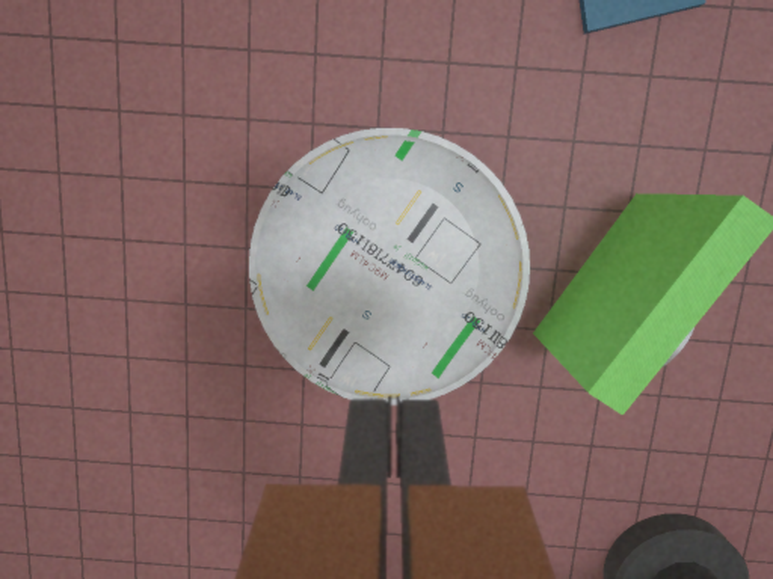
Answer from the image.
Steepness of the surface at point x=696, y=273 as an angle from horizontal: 0 deg
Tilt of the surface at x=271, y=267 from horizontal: 26 deg
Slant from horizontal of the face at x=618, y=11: 0 deg
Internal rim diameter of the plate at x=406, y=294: 16.0 centimeters
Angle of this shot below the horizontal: 79 deg
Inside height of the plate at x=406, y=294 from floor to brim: 1.4 centimeters
